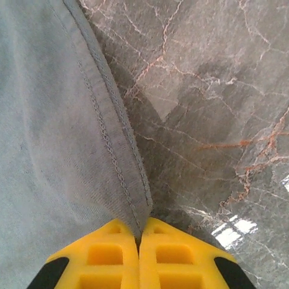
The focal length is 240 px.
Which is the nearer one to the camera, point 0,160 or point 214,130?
point 214,130

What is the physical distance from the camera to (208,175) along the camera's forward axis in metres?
0.105

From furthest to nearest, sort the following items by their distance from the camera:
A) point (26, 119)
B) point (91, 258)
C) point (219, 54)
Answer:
point (26, 119)
point (219, 54)
point (91, 258)

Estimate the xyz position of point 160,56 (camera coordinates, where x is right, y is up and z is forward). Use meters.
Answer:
(0.007, 0.038, 0.100)

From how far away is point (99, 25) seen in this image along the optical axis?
10.4cm

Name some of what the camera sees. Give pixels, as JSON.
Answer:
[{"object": "stitched hem", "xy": [115, 162]}]

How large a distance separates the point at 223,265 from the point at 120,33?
0.313 ft

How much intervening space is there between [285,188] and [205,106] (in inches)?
1.85

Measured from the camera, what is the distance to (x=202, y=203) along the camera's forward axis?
0.108m

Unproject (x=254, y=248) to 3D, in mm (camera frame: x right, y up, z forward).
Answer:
(49, -47, 106)

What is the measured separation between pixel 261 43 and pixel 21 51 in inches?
4.27

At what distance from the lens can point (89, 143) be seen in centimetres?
10.9

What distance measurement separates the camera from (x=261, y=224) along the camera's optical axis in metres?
0.103

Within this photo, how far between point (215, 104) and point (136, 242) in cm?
6.2

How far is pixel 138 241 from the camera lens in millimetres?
75

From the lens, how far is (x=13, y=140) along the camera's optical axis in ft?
0.429

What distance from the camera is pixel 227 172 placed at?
0.102m

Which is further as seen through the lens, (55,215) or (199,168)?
(55,215)
